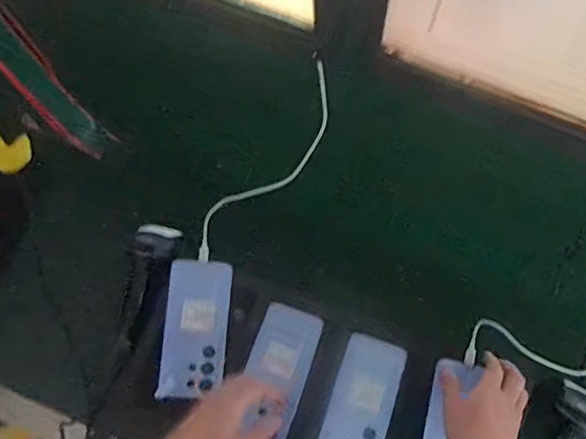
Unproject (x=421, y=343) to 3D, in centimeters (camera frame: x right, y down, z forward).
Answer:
(16.5, 15.8, 68.1)

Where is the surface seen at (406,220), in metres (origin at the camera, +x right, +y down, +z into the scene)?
(0.148, 0.001, 0.697)

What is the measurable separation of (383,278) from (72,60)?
20.04 inches

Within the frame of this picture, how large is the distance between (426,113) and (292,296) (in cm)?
29.3

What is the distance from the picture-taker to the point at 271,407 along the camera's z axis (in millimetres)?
533

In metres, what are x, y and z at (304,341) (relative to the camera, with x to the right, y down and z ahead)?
(0.016, 0.157, 0.692)

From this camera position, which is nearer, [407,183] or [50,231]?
[407,183]

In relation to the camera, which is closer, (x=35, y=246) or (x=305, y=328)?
(x=305, y=328)

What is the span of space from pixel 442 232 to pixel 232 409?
13.80 inches

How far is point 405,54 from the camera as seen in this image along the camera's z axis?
348mm

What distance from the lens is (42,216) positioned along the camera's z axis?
33.34 inches

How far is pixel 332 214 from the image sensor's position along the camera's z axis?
706 mm

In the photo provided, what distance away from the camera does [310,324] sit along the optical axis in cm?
69.6

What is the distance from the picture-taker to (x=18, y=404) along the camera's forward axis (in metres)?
1.430

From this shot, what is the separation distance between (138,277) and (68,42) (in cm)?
32.2

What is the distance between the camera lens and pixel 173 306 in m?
0.685

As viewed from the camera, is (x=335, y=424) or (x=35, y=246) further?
(x=35, y=246)

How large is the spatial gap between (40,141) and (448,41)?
717 millimetres

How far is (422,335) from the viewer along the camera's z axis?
0.682 metres

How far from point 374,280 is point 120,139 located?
0.451 metres

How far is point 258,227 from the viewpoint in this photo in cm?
70.6
